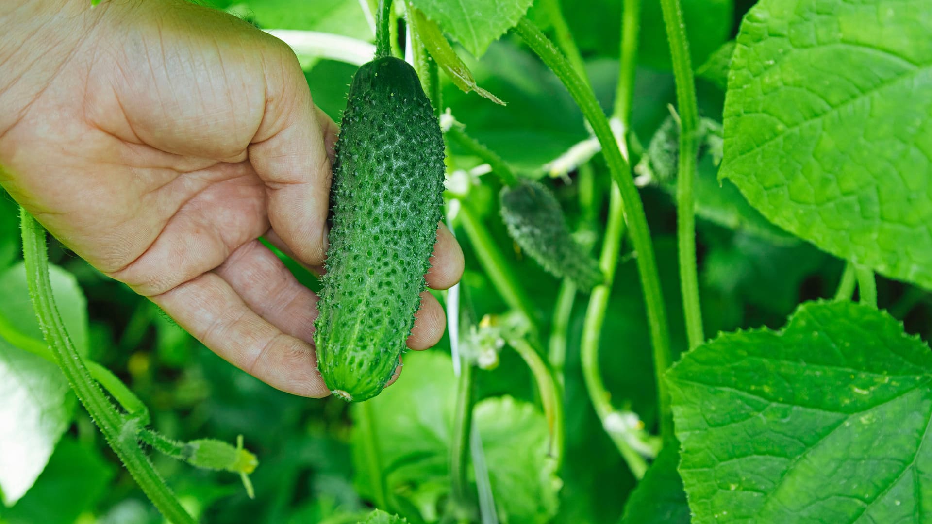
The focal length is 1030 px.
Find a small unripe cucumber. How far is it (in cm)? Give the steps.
Position in the image: (378, 227)
Opposite edges: (356, 398), (398, 59)
Size in pixels = sqrt((398 - 356)^2 + (398 - 59)^2) = 342 px
Physical size ≈ 10.2 cm
Distance from the camera = focal length * physical size / size in pixels = 1030 * 10.2 / 342 = 30.7 cm
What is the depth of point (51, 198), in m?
0.321
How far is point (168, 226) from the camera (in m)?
0.357
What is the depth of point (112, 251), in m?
0.341
